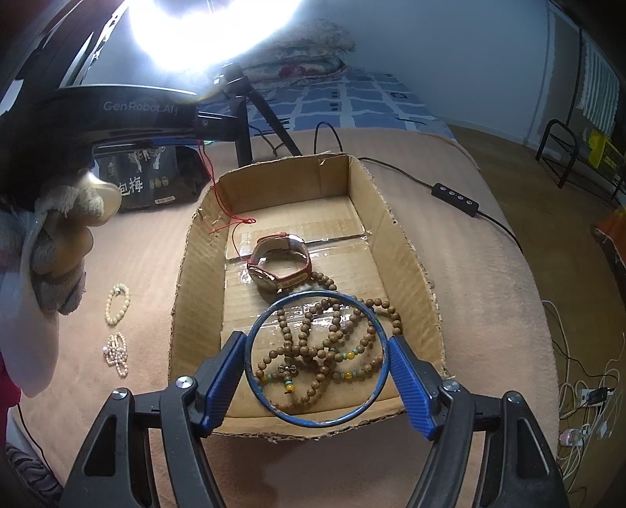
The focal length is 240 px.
How far apart, point to point, are the spot at [119, 351] and the spot at [128, 249]? Answer in cm.
Answer:
Approx. 17.7 centimeters.
Tell me the depth offset from the spot at [289, 251] to the spot at [508, 168]. Answer in cm.
Answer:
Approx. 68.2 centimeters.
From this vantage point, how far off is the spot at [201, 104]? Answer in cm.
Answer:
Approx. 83.8 centimeters.
I'd like to know the distance between the spot at [289, 251] and the spot at [508, 168]. Answer in cm.
Answer:
Approx. 142.7 centimeters.
What is the depth value of the spot at [128, 249]? Answer in cm.
Answer:
Approx. 29.8 centimeters.
